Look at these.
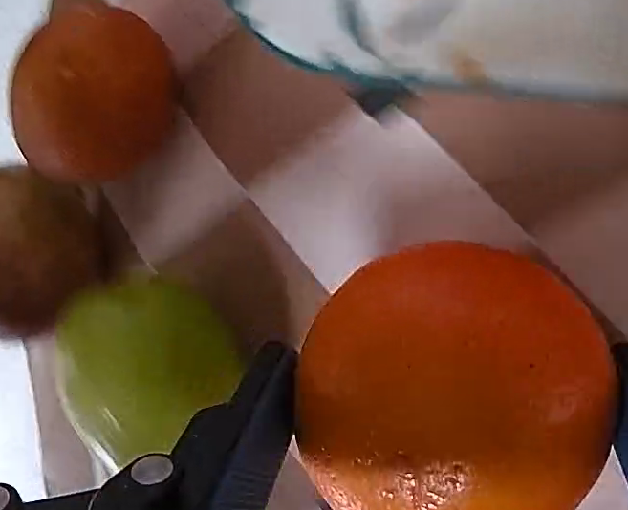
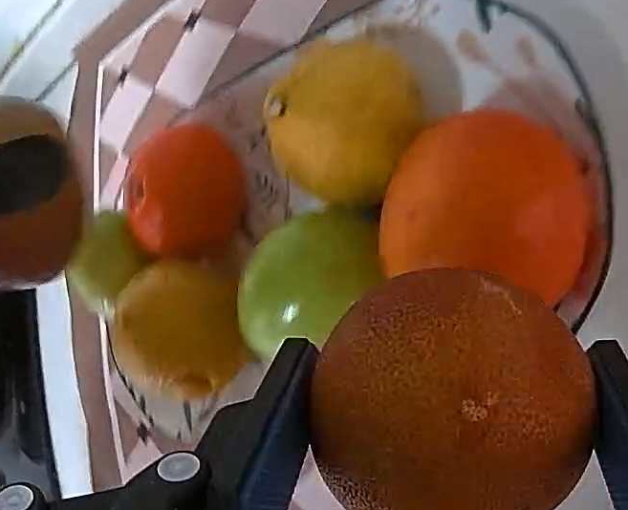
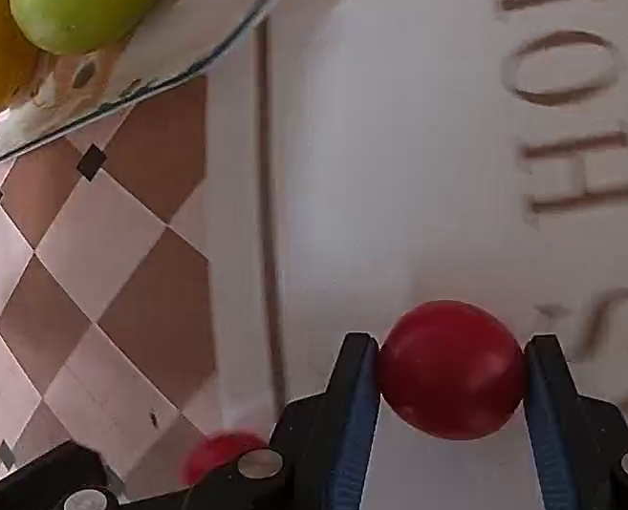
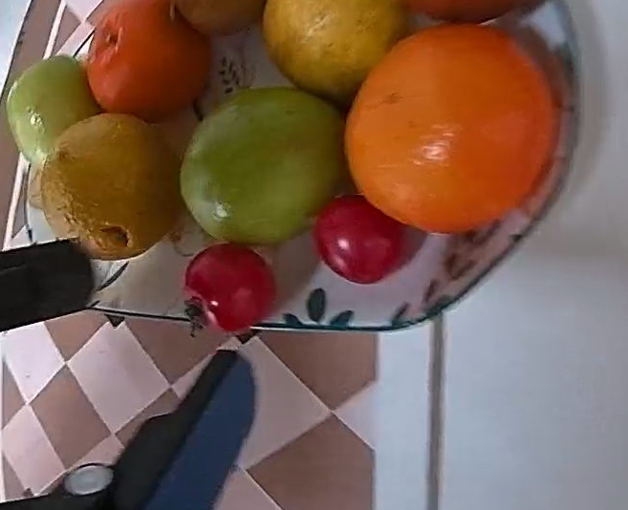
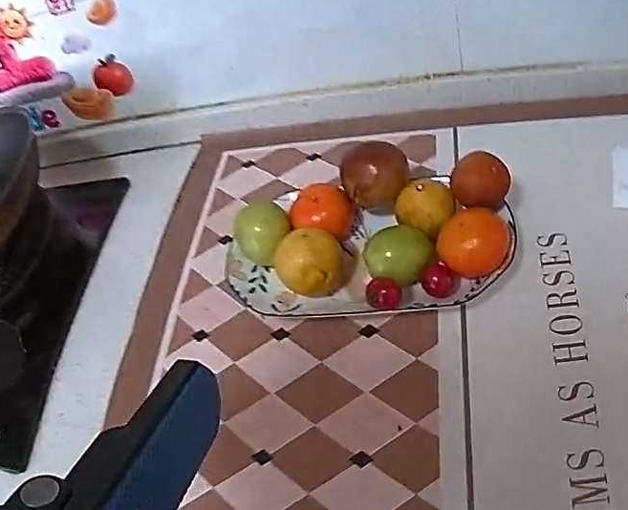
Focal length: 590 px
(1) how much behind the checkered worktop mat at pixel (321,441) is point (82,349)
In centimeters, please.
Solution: Estimated 13.4 cm.
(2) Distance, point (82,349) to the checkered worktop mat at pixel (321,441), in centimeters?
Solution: They're about 29.5 cm apart.
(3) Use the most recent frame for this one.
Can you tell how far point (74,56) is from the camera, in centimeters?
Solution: Its depth is about 72.1 cm.
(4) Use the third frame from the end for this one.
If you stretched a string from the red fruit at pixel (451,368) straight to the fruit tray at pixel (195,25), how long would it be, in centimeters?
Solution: Looks like 13.7 cm.
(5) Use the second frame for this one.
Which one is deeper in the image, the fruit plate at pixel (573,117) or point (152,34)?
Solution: The farther one is point (152,34).
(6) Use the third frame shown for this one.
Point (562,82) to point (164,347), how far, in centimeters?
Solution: They're about 14.7 cm apart.
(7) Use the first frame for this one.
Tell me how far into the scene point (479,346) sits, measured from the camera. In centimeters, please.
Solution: The camera is 9.0 cm from point (479,346).
